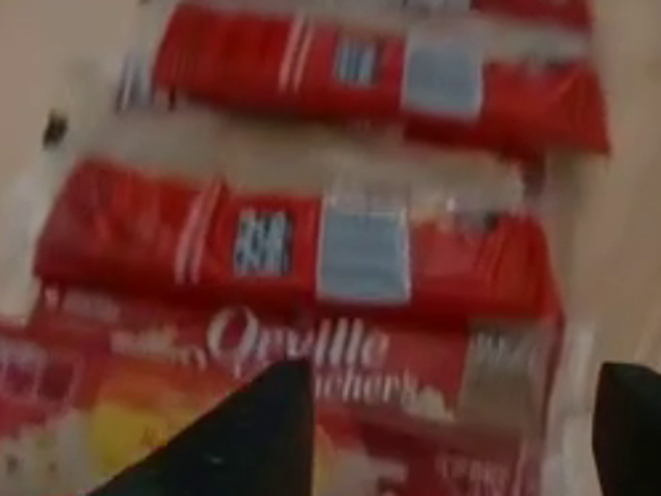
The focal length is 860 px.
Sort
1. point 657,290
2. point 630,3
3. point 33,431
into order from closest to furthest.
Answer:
point 33,431 → point 657,290 → point 630,3

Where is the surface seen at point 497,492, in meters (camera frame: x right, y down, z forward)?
(0.048, 0.069, 0.241)

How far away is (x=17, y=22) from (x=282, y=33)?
10.6 cm

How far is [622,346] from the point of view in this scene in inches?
11.07

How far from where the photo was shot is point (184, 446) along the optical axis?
79 mm

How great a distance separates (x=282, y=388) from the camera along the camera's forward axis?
3.73 inches

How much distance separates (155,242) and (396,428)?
0.296ft

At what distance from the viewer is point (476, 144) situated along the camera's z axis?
1.018ft

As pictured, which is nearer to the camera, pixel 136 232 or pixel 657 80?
pixel 136 232

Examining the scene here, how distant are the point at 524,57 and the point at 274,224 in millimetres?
124

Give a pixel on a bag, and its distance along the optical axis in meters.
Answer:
[136,404], 0.237 meters

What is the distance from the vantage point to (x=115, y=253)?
0.854 ft

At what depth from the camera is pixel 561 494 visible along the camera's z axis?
0.833 feet

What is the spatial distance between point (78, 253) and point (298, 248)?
66 mm

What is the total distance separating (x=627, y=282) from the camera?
0.29 m

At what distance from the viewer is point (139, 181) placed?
10.76 inches

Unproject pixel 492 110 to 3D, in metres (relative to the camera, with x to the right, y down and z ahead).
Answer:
(0.058, -0.049, 0.304)

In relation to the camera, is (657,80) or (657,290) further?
(657,80)
